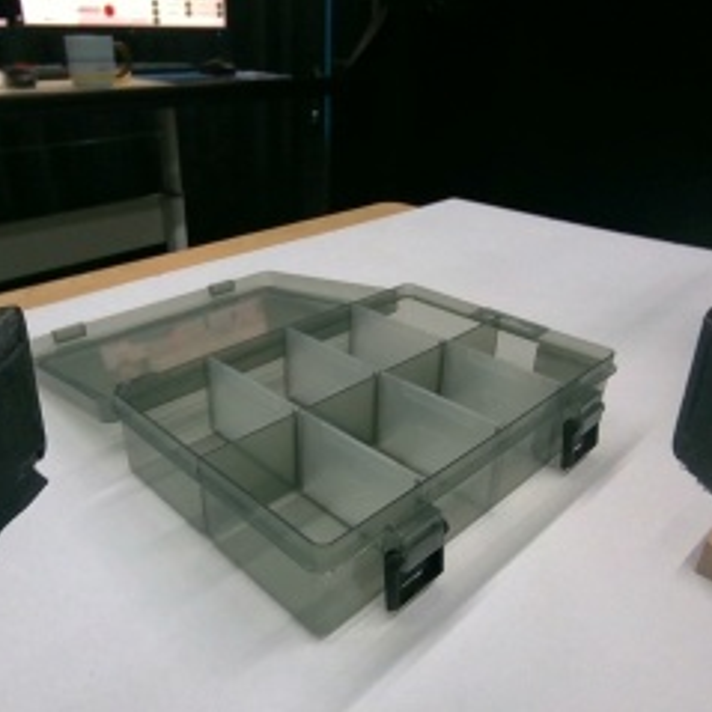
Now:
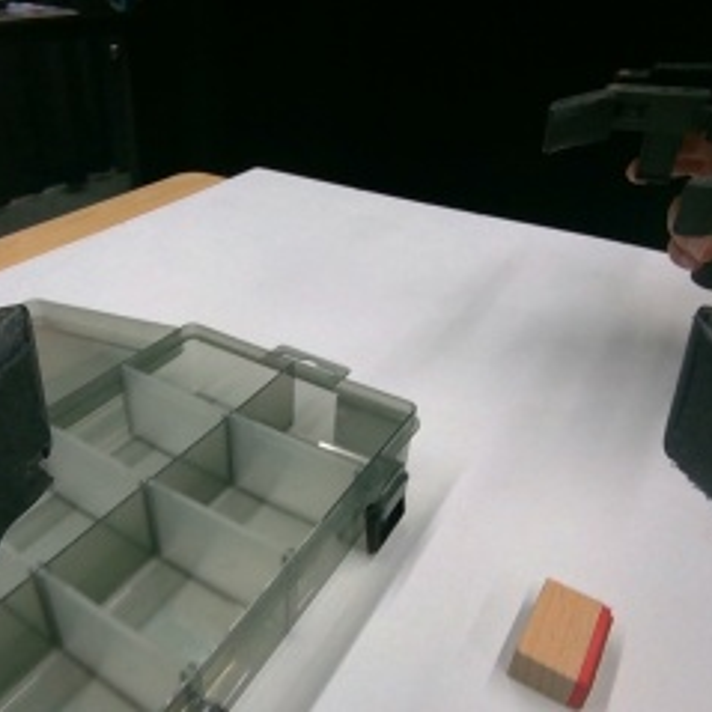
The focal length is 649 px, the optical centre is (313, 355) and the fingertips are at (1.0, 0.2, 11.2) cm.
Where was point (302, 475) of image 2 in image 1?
[506, 393]
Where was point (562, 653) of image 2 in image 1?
out of view
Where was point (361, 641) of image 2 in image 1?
[554, 528]
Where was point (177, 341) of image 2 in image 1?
[393, 297]
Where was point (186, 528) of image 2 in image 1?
[409, 415]
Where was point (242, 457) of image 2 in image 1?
[451, 379]
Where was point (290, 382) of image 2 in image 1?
[495, 332]
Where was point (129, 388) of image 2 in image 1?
[355, 322]
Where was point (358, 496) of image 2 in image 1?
[559, 408]
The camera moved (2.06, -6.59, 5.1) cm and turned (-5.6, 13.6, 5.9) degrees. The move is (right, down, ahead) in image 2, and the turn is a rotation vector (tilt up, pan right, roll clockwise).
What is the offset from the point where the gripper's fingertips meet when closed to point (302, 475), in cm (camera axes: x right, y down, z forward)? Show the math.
Same point in image 1: (506, 393)
Lens distortion: small
Without the rotation = (506, 393) rotated by (5.6, -13.6, -5.9) degrees = (346, 318)
Shift in y = 318 − 475 = -157 px
Pixels from centre = 318 − 355 = -37 px
Depth = (focal length × move down − pixels from centre × move ahead) ÷ shift = (649 × (-6.59) − (-37) × 5.1) ÷ (-157) = (-4276.91 − (-188.7)) ÷ (-157) = -4088.21 ÷ (-157) = 26.0 cm
Right of the camera = (x − centre x) × depth ÷ focal length = (302 − 313) × 26.0 ÷ 649 = -0.4 cm
Down from the camera = (y − centre y) × depth ÷ focal length = (475 − 355) × 26.0 ÷ 649 = 4.8 cm
Offset = (right, down, depth) − fingertips = (-0.4, 4.8, 26.0) − (1.0, 0.2, 11.2) = (-1.4, 4.6, 14.8) cm
Is that point where the fingertips would close? no
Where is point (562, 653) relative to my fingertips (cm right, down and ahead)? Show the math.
Same point in image 1: out of view, so can't triangulate
Estimated depth ≈ 21.1 cm
Right of the camera ≈ 8.2 cm
Down from the camera ≈ 9.8 cm
Offset = (right, down, depth) − fingertips = (8.2, 9.8, 21.1) − (1.0, 0.2, 11.2) = (7.2, 9.6, 9.9) cm
Is that point where the fingertips would close? no
